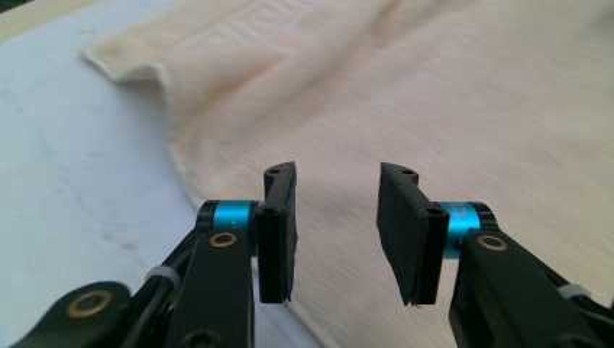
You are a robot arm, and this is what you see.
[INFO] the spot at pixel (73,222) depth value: 0.162 m
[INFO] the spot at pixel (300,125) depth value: 0.192 m
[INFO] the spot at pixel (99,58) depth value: 0.225 m
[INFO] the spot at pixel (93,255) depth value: 0.153 m
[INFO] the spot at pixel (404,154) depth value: 0.181 m
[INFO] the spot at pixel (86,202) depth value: 0.168 m
